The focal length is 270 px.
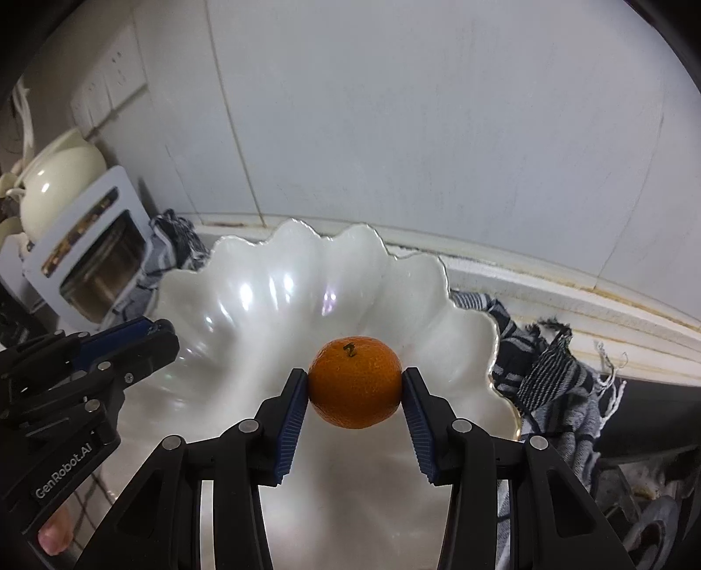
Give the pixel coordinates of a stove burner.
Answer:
(652, 525)

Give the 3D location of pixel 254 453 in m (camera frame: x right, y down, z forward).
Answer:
(-0.030, 0.045, 0.067)

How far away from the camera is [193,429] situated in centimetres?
17.1

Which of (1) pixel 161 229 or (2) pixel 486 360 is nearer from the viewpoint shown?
(2) pixel 486 360

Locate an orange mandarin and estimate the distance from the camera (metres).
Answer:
[355, 381], 0.104 metres

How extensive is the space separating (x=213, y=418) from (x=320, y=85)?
0.851 ft

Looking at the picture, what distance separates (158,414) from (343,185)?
0.787ft

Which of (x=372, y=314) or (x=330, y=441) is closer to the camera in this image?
(x=330, y=441)

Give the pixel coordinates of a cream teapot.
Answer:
[57, 179]

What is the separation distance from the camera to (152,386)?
168mm

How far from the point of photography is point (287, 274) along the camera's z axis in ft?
0.736

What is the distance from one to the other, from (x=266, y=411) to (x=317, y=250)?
0.156 meters

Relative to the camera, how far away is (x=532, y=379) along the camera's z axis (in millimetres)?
158

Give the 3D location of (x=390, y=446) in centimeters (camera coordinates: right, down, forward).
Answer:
(2.4, 9.8, 16.2)

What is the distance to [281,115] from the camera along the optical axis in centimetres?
16.4

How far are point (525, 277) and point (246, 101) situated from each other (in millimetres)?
274

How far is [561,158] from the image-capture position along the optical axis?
4.72 inches

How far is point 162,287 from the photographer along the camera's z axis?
0.189 m

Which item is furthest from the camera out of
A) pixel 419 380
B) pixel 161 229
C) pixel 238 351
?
pixel 161 229

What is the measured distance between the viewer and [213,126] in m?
0.181
